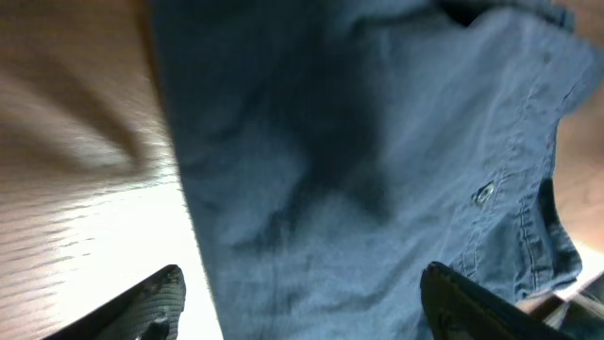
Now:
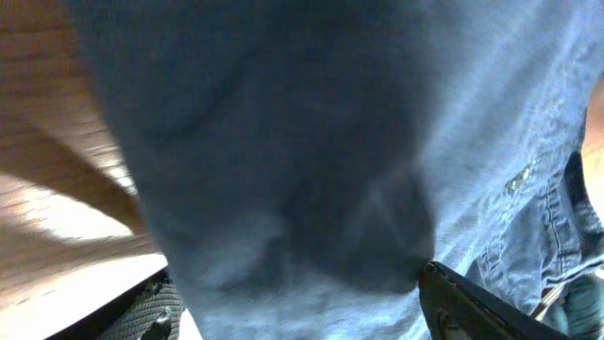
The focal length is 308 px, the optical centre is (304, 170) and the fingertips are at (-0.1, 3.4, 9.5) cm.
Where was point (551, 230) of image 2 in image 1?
[525, 247]
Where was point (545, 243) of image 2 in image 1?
[519, 258]
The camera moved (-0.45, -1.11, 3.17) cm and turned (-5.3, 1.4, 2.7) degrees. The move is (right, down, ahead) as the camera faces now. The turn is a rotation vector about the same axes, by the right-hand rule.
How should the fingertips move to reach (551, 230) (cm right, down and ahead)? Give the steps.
Same point in image 1: (525, 247)
Lens distortion: small
With the camera's turn undone = (525, 247) rotated by (5.3, -1.4, -2.7) degrees = (513, 206)
Parallax in x = 513 - 551 = -38 px
Pixels from centre = 513 - 304 = 209 px
Depth = (focal length · move right - pixels from centre · move ahead) / parallax = (308 · (-0.45) - 209 · 3.17) / (-38) = (-138.6 - 662.53) / (-38) = -801.13 / (-38) = 21.1 cm
Right of the camera ≈ 17.2 cm
Down from the camera ≈ 4.2 cm
From the fingertips = (right, down, depth) - fingertips = (17.2, 4.2, 21.1) - (-0.1, 3.4, 9.5) = (17.3, 0.8, 11.6) cm
Would the fingertips close on that exact spot? no
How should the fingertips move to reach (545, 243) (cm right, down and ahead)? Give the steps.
Same point in image 1: (519, 258)
Lens distortion: small
With the camera's turn undone = (519, 258) rotated by (5.3, -1.4, -2.7) degrees = (507, 217)
Parallax in x = 507 - 545 = -38 px
Pixels from centre = 507 - 304 = 203 px
Depth = (focal length · move right - pixels from centre · move ahead) / parallax = (308 · (-0.45) - 203 · 3.17) / (-38) = (-138.6 - 643.51) / (-38) = -782.11 / (-38) = 20.6 cm
Right of the camera ≈ 16.4 cm
Down from the camera ≈ 4.9 cm
From the fingertips = (right, down, depth) - fingertips = (16.4, 4.9, 20.6) - (-0.1, 3.4, 9.5) = (16.5, 1.5, 11.1) cm
Would the fingertips close on that exact spot? no
